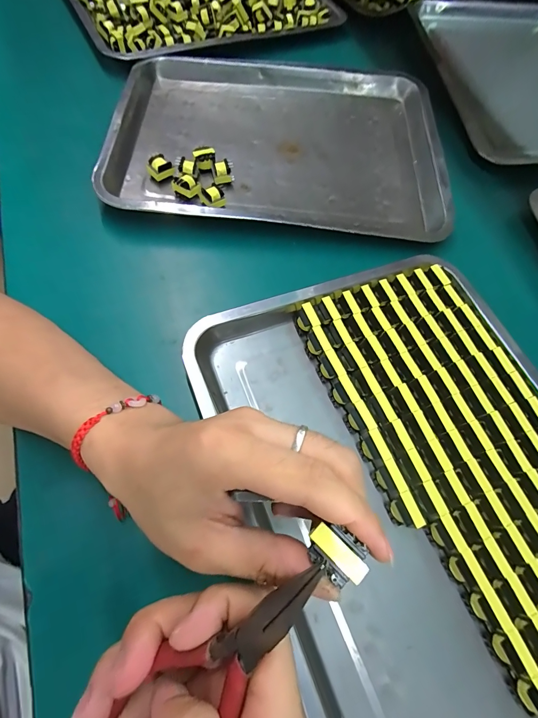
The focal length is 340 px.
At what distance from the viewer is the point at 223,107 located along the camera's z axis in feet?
1.440

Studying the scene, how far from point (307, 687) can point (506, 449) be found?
0.219 meters

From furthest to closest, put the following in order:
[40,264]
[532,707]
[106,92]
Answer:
[106,92] → [40,264] → [532,707]

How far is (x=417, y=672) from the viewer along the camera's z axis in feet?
0.725

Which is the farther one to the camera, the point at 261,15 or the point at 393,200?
the point at 261,15

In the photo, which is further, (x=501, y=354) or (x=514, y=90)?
(x=514, y=90)

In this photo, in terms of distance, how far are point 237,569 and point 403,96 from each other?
1.918ft

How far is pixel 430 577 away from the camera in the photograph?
246 mm

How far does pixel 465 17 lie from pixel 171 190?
64.7 centimetres

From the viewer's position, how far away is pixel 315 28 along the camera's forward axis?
20.86 inches

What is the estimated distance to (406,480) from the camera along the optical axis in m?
0.254

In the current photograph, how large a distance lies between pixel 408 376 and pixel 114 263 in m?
0.302

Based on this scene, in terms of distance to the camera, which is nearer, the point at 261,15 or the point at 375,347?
the point at 375,347

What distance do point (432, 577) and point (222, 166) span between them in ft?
1.407

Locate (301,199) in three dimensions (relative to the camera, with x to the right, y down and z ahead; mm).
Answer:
(37, -183, 389)

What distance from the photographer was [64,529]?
0.799ft

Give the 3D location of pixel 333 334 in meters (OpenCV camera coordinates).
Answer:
(0.057, -0.022, 0.300)

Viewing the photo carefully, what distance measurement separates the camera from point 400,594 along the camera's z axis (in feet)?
0.784

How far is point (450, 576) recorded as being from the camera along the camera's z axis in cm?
24.8

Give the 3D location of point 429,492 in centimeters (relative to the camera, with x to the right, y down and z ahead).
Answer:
(11.8, 9.9, 25.0)

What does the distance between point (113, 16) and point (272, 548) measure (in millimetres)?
674

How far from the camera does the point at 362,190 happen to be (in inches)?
15.94

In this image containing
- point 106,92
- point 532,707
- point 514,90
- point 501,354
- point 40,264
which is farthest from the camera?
point 514,90
